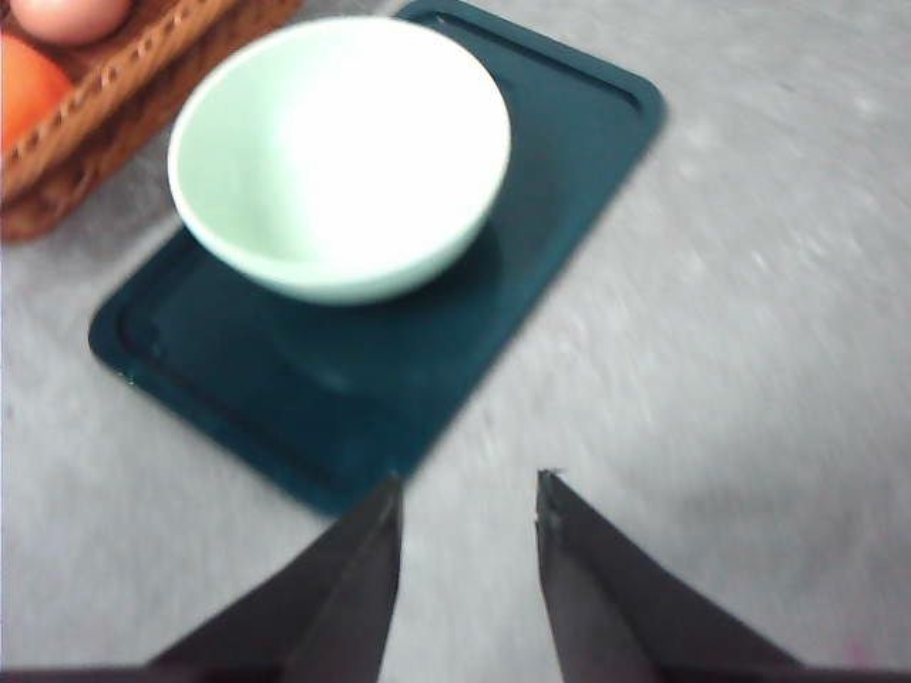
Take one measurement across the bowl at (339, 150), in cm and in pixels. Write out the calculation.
Actual size ~ 13.1 cm
Edge pixels: (198, 87), (482, 222)
Size in pixels = sqrt((482 - 198)**2 + (222 - 87)**2) = 314 px
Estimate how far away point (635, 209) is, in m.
0.309
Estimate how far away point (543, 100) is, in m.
0.334
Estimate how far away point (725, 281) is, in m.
0.290
